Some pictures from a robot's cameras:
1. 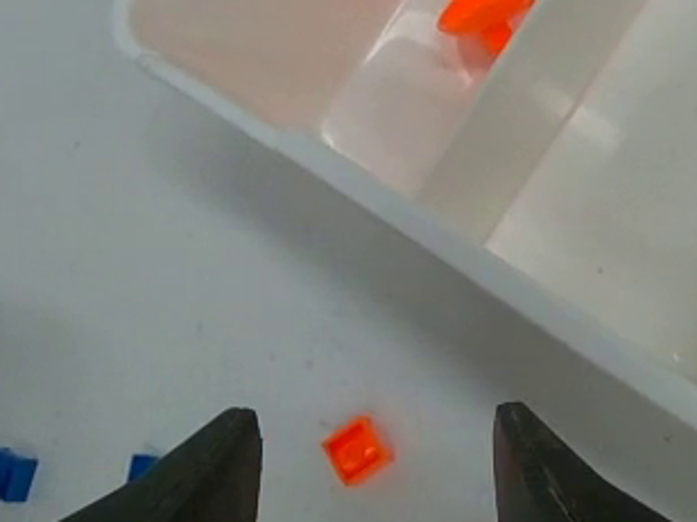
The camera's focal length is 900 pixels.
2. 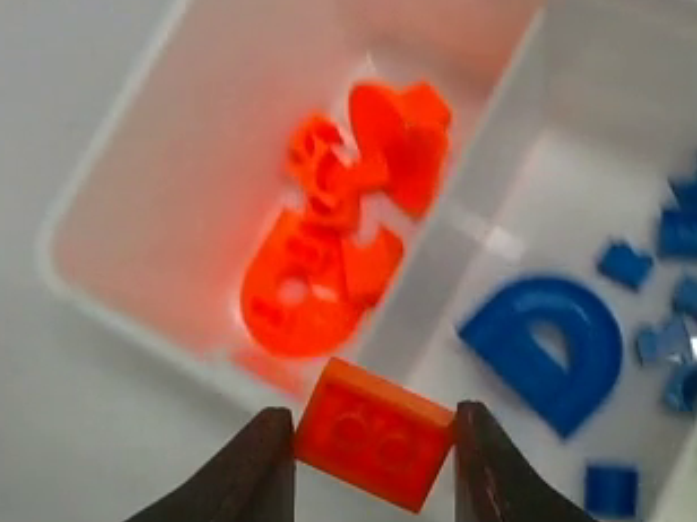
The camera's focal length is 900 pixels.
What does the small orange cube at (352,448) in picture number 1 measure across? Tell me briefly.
Best guess: 1.9 cm.
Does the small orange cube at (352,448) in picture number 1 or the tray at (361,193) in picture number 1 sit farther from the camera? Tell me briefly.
Probably the small orange cube.
